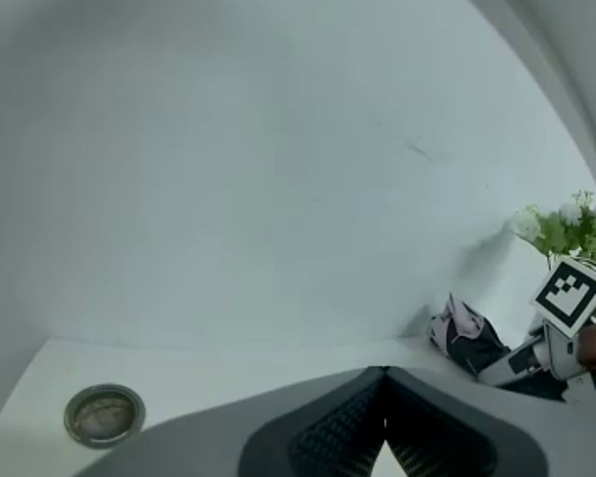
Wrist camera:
How far is the spot at (462, 330) from the surface at (338, 284) in inches? Roughly is fine. Don't use digits. -> seven inches
Which is the more faraway one, the surface at (475, 346) or the surface at (516, 69)? -> the surface at (516, 69)
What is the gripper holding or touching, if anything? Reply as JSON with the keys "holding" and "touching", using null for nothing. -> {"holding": null, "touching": null}
how about the surface at (334, 281), is it farther than 20 inches from the camera
Reply YES or NO. -> NO
Work out how much farther the spot at (462, 330) lies from the camera than the surface at (193, 383) does. In inches, please. Roughly is fine. Don't use digits. -> two inches
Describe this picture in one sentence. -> A dark gripper points toward a white surface against a plain pale wall, with a round metal-rimmed object on the left and, on the right, a dark and pinkish bundle, a device with a black-and-white marker, and some white flowers with green leaves.
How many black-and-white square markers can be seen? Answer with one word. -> One
